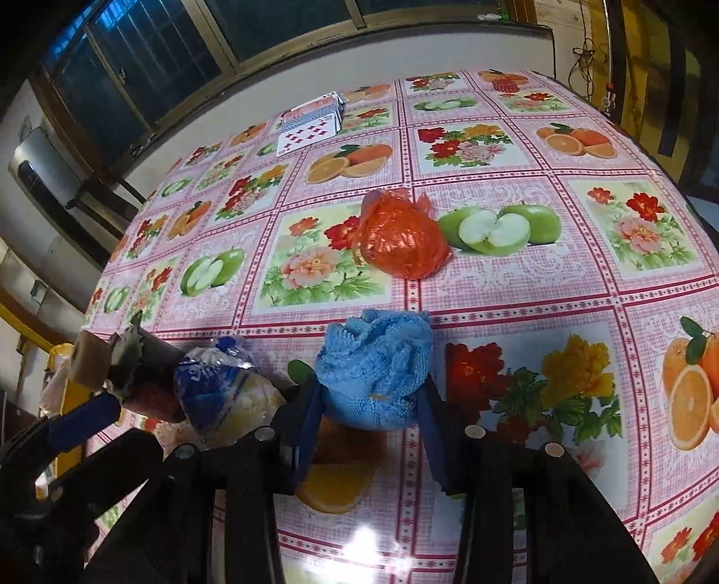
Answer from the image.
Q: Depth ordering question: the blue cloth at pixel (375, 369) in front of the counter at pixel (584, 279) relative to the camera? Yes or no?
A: yes
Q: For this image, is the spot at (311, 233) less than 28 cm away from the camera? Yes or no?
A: yes
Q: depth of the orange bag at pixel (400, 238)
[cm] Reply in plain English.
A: The orange bag at pixel (400, 238) sits 13.9 cm from the camera.
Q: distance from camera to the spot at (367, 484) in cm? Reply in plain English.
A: The distance between the lens and the spot at (367, 484) is 11.1 cm.
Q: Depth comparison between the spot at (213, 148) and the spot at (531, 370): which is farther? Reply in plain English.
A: Between the spot at (213, 148) and the spot at (531, 370), the object deeper in the scene is the spot at (213, 148).
